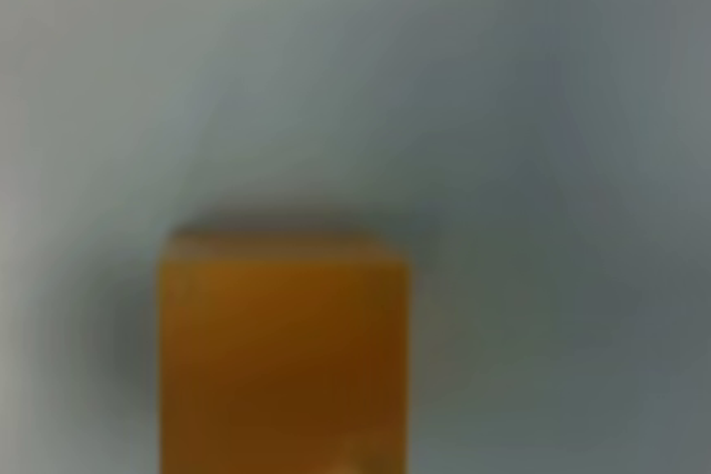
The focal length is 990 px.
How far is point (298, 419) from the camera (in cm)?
15.2
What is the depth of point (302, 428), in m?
0.152
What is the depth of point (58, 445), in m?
0.189
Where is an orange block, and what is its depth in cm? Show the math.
Location: (281, 328)
Opposite edges: (160, 369), (406, 369)
Size in pixels = 406 - 160 = 246 px
Physical size ~ 3.8 cm
Depth = focal length * physical size / size in pixels = 990 * 3.8 / 246 = 15.3 cm
